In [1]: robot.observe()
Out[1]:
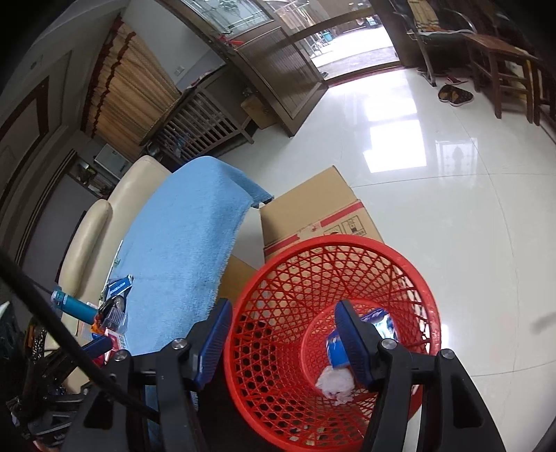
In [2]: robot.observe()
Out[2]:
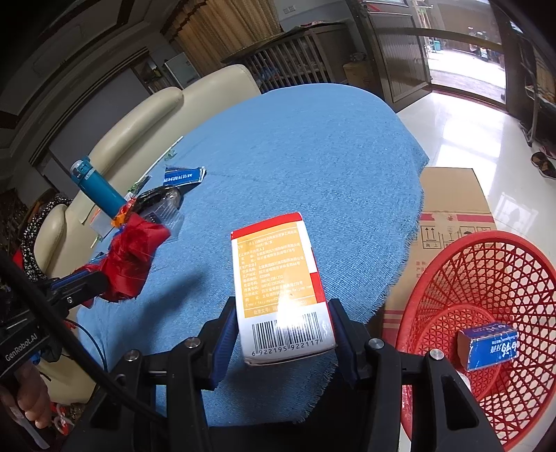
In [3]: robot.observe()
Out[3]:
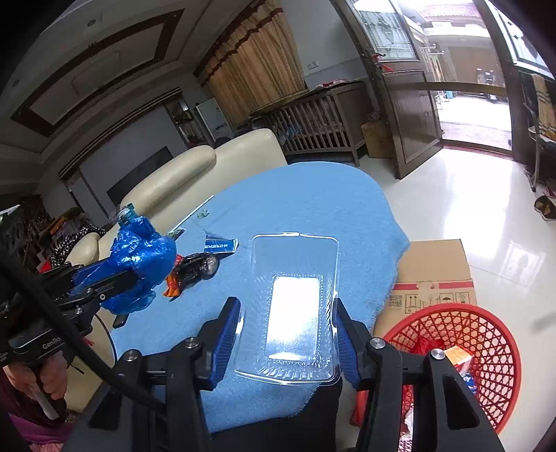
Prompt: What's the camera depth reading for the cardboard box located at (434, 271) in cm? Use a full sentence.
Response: Relative to the camera, the cardboard box located at (434, 271) sits at a depth of 40.2 cm.

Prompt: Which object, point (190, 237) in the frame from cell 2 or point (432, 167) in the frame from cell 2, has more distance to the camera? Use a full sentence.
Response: Comparing how far point (190, 237) in the frame from cell 2 and point (432, 167) in the frame from cell 2 are from the camera, the farther is point (432, 167) in the frame from cell 2.

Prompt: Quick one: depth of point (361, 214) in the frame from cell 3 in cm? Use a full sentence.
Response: The z-distance from the camera to point (361, 214) in the frame from cell 3 is 39.5 cm.

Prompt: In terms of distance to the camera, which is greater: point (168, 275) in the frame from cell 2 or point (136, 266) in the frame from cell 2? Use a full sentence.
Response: Of point (168, 275) in the frame from cell 2 and point (136, 266) in the frame from cell 2, the more remote from the camera is point (168, 275) in the frame from cell 2.

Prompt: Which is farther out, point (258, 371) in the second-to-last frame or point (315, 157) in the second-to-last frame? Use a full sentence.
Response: Between point (315, 157) in the second-to-last frame and point (258, 371) in the second-to-last frame, the one that lies farther from the camera is point (315, 157) in the second-to-last frame.

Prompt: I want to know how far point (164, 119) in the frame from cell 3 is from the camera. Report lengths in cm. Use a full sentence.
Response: The distance from the camera to point (164, 119) in the frame from cell 3 comes out to 362.2 cm.

